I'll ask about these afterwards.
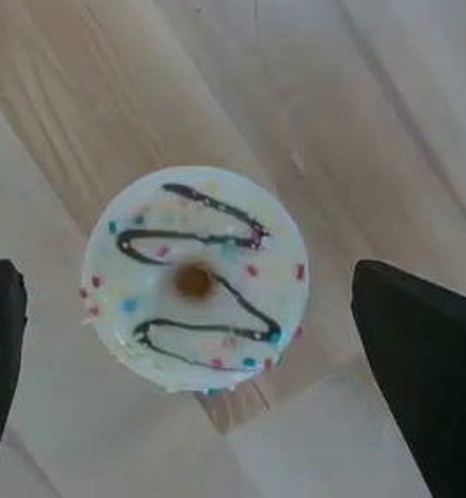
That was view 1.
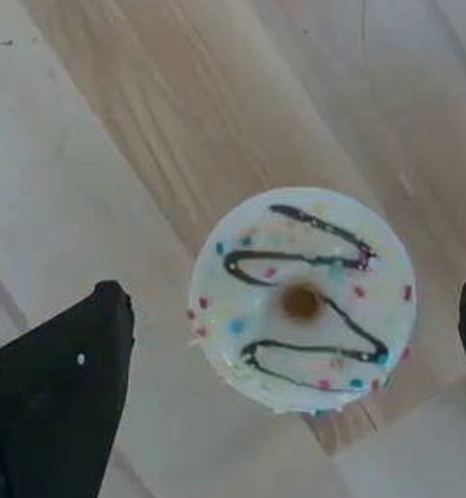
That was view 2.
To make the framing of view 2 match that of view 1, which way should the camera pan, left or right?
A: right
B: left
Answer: A
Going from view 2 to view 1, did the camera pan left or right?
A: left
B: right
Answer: B
